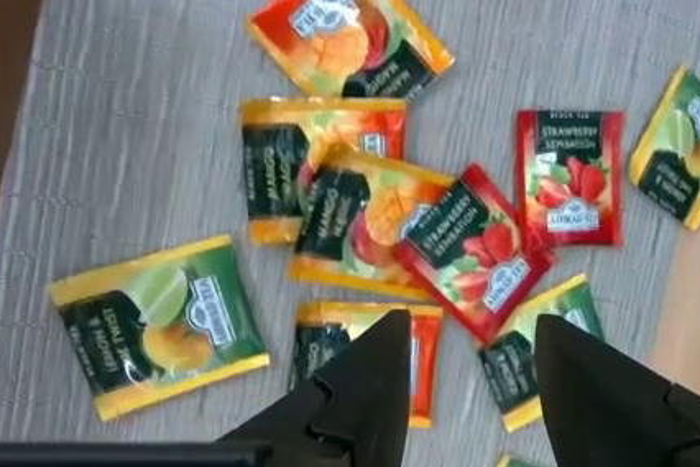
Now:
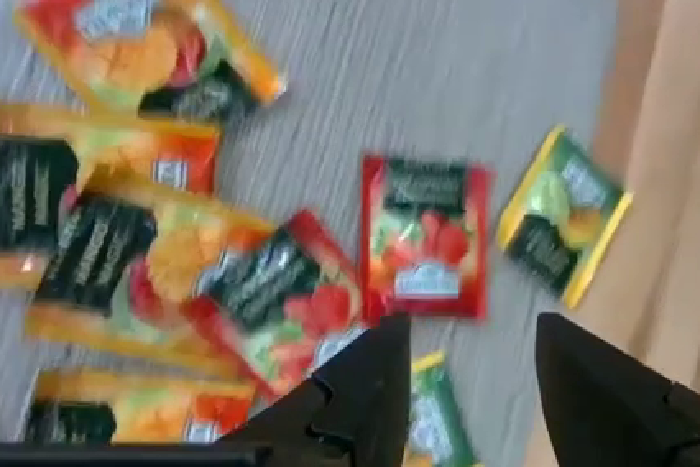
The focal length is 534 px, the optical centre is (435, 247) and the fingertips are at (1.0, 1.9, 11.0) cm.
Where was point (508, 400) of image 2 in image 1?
[636, 315]
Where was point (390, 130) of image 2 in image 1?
[537, 86]
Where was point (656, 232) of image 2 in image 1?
out of view
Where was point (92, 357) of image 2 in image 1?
[331, 291]
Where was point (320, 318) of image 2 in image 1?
[491, 252]
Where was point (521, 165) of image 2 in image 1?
[650, 105]
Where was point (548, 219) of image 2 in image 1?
[675, 153]
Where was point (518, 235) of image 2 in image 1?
[647, 171]
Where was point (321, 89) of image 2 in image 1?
[479, 56]
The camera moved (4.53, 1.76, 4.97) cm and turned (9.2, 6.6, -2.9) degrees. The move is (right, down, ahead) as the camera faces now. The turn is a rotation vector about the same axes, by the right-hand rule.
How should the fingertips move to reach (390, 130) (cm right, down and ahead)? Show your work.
Match in image 1: (537, 86)
Lens distortion: small
Corrected for the turn = (537, 86) rotated by (-9.2, -6.6, 2.9) degrees = (477, 181)
Disparity in x = 477 - 390 = 87 px
Pixels from centre = 477 - 435 = 42 px
Depth = (focal length × move right - pixels from centre × move ahead) / disparity = (534 × 4.53 - 42 × 4.97) / 87 = (2419.02 - 208.74) / 87 = 2210.28 / 87 = 25.4 cm
Right of the camera = (x - centre x) × depth / focal length = (390 - 435) × 25.4 / 534 = -2.1 cm
Down from the camera = (y - centre y) × depth / focal length = (130 - 247) × 25.4 / 534 = -5.6 cm
From the fingertips = (right, down, depth) - fingertips = (-2.1, -5.6, 25.4) - (1.0, 1.9, 11.0) = (-3.1, -7.5, 14.4) cm
If I closed now, would that point be between the fingertips? no
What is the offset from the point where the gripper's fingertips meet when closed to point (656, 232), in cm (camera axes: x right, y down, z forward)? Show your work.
Match in image 1: out of view, so can't triangulate
Depth by eye ≈ 31.9 cm
Right of the camera = (x - centre x) × depth / focal length = (656 - 435) × 31.9 / 534 = 13.2 cm
Down from the camera = (y - centre y) × depth / focal length = (232 - 247) × 31.9 / 534 = -0.9 cm
From the fingertips = (right, down, depth) - fingertips = (13.2, -0.9, 31.9) - (1.0, 1.9, 11.0) = (12.2, -2.8, 20.9) cm
If I closed now, would that point be between the fingertips? no
